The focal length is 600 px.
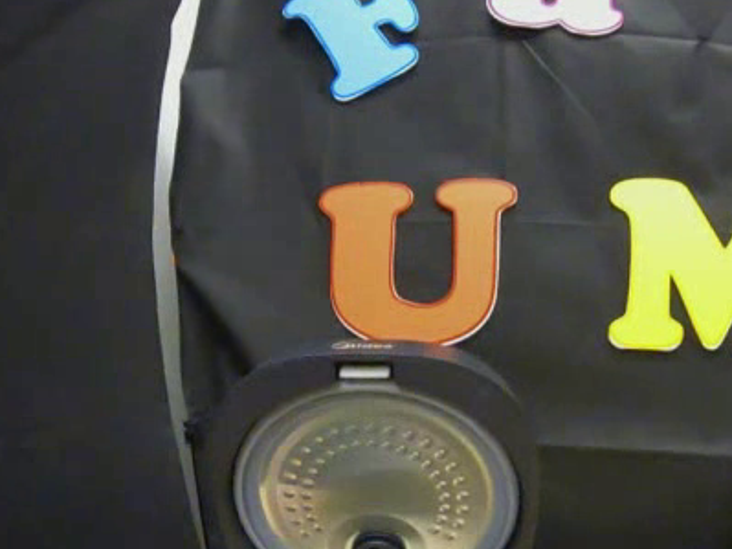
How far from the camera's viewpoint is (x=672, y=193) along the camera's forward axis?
0.76 meters

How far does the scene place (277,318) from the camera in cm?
94.5

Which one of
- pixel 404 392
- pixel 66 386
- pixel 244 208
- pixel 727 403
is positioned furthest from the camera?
pixel 244 208

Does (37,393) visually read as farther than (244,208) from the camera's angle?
No

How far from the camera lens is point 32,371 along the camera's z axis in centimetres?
79.0

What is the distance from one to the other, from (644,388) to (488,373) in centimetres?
55.0

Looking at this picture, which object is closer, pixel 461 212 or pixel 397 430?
pixel 397 430

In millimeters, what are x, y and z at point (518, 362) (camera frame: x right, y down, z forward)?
(220, 141, 817)

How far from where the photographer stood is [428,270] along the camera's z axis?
874 millimetres

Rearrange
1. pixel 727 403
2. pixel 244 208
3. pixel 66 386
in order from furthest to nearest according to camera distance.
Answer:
pixel 244 208 > pixel 66 386 > pixel 727 403

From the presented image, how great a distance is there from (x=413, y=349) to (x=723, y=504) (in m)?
0.68

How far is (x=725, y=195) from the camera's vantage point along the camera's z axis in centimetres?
72.9

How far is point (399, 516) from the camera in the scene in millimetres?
364

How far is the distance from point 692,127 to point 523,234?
0.32 meters

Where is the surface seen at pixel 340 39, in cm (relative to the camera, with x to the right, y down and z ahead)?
(-5.7, -47.4, 95.8)

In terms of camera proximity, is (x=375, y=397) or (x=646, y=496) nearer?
(x=375, y=397)

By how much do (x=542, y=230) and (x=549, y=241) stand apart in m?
0.02

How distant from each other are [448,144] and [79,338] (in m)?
0.66

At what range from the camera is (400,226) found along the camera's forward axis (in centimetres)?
89.5

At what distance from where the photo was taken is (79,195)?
0.87 m

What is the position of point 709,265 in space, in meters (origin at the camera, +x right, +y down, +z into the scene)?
(0.478, -0.038, 0.733)

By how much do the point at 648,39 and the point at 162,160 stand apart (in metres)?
0.83

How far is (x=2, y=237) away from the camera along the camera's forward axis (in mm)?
765
